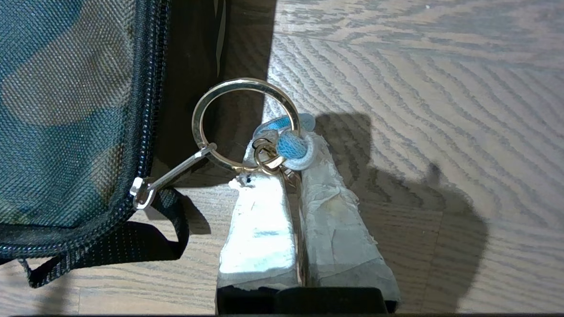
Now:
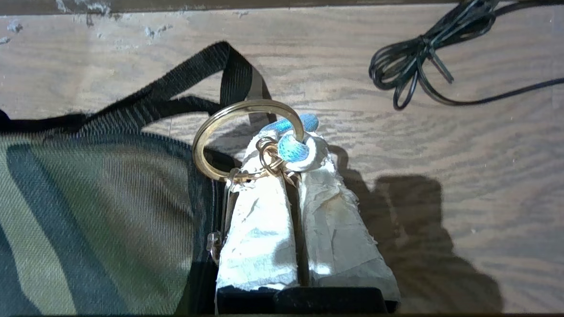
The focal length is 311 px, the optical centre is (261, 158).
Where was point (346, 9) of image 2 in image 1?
out of view
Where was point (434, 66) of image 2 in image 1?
out of view
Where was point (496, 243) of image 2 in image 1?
[444, 23]
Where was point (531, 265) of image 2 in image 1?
[468, 43]
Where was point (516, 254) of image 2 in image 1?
[458, 34]
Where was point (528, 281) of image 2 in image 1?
[463, 58]
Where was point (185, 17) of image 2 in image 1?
out of view
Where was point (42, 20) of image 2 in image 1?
out of view
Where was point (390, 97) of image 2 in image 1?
out of view
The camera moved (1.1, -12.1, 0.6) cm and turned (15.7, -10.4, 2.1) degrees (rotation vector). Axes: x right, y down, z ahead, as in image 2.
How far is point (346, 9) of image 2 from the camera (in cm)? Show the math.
Match in image 1: out of view, so can't triangulate
Depth by eye ≈ 29.8 cm
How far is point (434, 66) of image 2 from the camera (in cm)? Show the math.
Match in image 1: out of view, so can't triangulate
Depth by eye ≈ 27.7 cm
